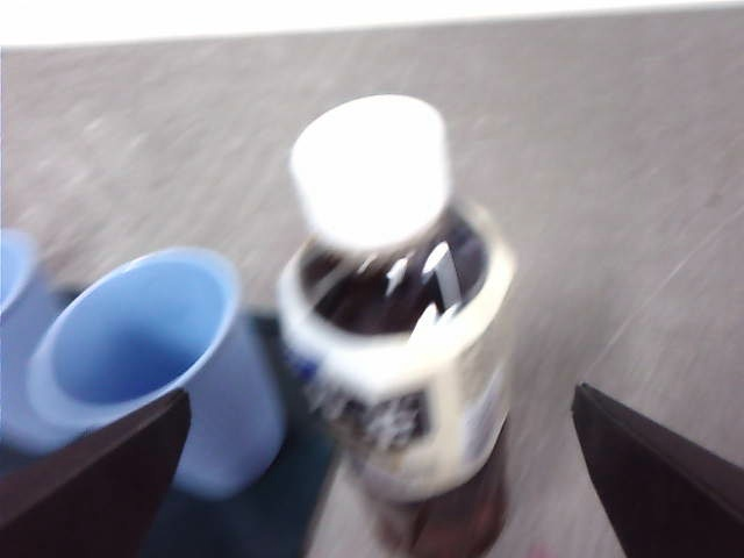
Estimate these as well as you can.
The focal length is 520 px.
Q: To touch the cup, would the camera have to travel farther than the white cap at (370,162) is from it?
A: yes
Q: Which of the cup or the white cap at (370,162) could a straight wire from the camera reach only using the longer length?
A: the cup
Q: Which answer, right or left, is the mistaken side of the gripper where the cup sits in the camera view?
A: right
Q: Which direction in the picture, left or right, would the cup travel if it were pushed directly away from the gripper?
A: left
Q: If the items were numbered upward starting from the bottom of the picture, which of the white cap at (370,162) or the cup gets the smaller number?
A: the cup
